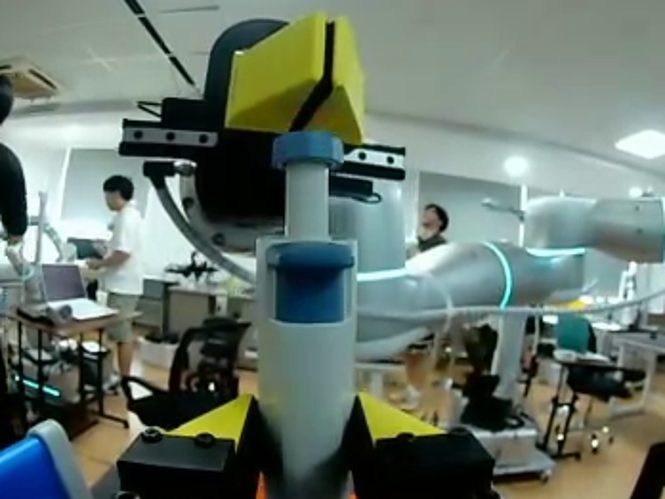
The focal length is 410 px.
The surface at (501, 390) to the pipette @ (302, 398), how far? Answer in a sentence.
Measured in 3D, the distance from the surface at (501, 390) to the pipette @ (302, 398) is 2.63 m.
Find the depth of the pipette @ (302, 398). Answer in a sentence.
The pipette @ (302, 398) is at a depth of 0.10 m.
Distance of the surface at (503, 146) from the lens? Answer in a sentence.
The distance between the lens and the surface at (503, 146) is 3.96 m.
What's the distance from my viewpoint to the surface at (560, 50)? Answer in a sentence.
The distance from the camera to the surface at (560, 50) is 2.16 m.
